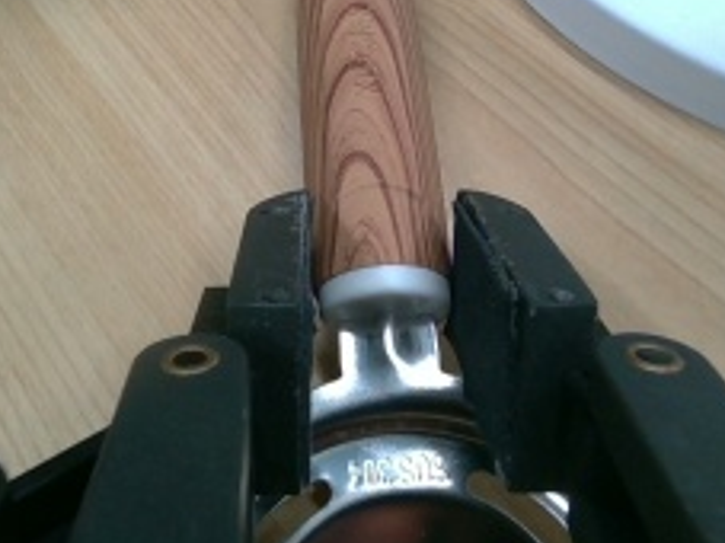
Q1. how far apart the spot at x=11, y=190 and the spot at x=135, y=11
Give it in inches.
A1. 2.0 in

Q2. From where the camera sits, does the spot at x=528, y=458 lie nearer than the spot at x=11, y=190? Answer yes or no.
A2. yes

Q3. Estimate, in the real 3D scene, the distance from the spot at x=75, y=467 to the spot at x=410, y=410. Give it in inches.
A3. 1.6 in

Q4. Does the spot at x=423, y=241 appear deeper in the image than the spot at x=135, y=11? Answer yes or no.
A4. no

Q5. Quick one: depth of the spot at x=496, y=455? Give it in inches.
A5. 3.2 in

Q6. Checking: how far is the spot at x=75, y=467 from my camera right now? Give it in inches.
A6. 2.7 in

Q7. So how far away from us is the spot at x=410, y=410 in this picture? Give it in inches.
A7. 3.5 in

